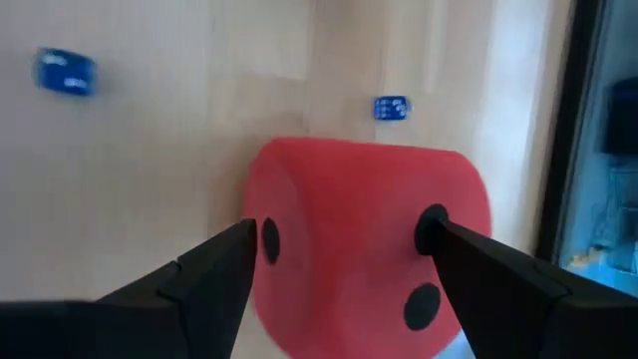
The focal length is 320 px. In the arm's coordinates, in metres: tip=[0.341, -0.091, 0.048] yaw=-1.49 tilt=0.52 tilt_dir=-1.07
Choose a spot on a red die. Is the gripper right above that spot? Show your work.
Red die: at (370, 239)
Where the gripper would land: (348, 232)
Offset right in the image ≈ -0.003 m
Offset up in the image ≈ 0.003 m
Image right, in the arm's axes = (cos(yaw), sin(yaw)) = (cos(-1.49), sin(-1.49)) = (0.081, -0.997)
Image up, in the arm's axes = (-sin(yaw), cos(yaw)) = (0.997, 0.081)
Move = offset right × image right + offset up × image up = -0.003 × (0.081, -0.997) + 0.003 × (0.997, 0.081) = (0.003, 0.003) m
Goal = tip + move = (0.341, -0.091) + (0.003, 0.003) = (0.344, -0.088) m
Length of the move = √(0.003² + 0.003²) = 0.004 m
Lined up (within 0.02 m)? 0.004 < 0.02, so yes
